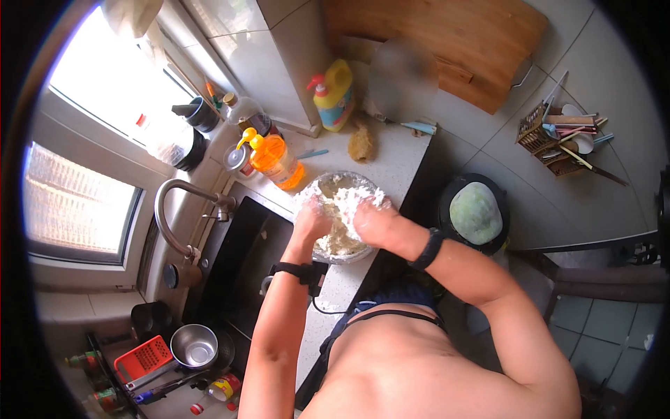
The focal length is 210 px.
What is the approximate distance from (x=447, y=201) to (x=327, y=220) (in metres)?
0.423

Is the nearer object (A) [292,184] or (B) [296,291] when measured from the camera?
(B) [296,291]

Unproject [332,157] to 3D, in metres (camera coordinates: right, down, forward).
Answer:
(-0.045, -0.198, 0.663)

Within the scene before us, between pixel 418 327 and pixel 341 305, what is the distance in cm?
28.0

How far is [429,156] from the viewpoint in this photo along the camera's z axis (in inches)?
30.64

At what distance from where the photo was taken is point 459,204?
0.526 m

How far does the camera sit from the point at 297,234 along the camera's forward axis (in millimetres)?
373

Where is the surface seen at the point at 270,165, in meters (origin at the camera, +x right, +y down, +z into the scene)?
(-0.194, -0.137, 0.507)

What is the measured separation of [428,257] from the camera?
0.932 feet

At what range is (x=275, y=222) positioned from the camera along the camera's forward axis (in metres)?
0.853

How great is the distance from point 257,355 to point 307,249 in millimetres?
197

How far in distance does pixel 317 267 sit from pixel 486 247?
22.40 inches

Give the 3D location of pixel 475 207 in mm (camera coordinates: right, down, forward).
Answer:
(342, -30, 494)

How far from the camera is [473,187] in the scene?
20.09 inches

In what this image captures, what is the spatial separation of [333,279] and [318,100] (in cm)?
49.6

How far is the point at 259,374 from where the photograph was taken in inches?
8.65

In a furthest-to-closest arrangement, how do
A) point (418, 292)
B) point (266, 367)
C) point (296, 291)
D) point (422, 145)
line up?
point (422, 145), point (418, 292), point (296, 291), point (266, 367)

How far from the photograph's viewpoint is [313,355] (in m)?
0.558

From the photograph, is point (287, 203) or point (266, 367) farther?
point (287, 203)

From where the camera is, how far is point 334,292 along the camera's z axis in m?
0.590

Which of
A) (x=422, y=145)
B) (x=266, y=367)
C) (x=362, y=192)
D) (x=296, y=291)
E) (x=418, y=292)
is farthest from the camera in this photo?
(x=422, y=145)

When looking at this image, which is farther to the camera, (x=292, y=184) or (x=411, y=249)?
(x=292, y=184)

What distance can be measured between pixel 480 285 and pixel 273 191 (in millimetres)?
630
